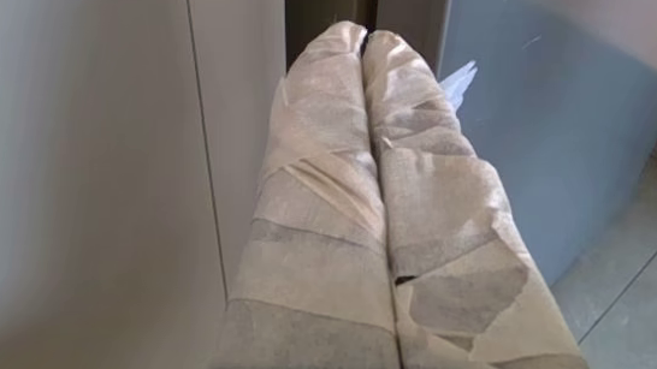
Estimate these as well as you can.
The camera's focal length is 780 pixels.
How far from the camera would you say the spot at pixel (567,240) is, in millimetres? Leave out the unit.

1028

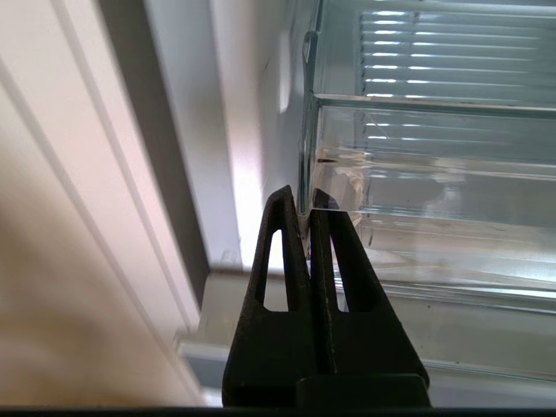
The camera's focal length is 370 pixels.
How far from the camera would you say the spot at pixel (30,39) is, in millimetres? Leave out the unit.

171

